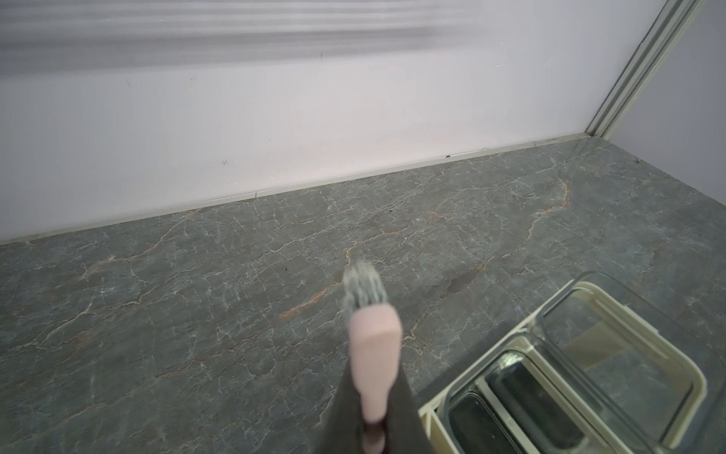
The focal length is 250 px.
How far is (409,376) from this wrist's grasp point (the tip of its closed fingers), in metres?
0.16

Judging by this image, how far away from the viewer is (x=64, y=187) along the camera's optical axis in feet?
1.06

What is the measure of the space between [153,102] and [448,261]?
399mm

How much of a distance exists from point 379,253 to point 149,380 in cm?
24.7

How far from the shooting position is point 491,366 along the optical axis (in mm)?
151

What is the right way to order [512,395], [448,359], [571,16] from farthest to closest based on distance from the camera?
[571,16], [448,359], [512,395]

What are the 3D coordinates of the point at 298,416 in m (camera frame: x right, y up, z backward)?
(-0.055, -0.147, -0.208)

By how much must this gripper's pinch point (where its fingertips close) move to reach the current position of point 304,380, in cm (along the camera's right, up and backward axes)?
(-5.4, -7.9, -13.0)

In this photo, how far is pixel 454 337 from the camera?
0.26 m

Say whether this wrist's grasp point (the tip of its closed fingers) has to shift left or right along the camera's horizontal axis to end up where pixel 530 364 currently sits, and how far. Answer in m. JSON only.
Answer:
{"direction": "right", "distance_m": 0.101}

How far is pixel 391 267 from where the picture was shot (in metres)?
0.31

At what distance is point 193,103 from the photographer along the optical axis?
0.32m

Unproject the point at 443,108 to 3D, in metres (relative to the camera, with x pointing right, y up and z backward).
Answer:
(0.133, 0.186, -0.438)

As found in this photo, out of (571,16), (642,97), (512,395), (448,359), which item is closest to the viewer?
(512,395)

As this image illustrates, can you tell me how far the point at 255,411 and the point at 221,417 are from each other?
2.6 cm

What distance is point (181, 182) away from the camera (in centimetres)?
37.0

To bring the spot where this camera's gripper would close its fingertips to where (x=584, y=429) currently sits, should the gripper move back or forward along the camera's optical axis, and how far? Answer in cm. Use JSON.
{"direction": "forward", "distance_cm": 4.4}

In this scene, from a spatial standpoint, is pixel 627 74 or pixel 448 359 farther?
pixel 627 74

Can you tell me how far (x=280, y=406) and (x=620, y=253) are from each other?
44.0 cm

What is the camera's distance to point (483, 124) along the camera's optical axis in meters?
0.49

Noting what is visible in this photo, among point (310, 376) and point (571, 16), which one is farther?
point (571, 16)

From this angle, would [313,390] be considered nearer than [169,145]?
Yes

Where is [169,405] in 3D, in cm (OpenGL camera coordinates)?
(-16.3, -14.0, -21.0)

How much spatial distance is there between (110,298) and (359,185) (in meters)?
0.33

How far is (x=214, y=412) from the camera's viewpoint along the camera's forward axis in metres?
0.21

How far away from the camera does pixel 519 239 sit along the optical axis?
1.137 ft

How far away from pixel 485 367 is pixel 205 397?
22.3 centimetres
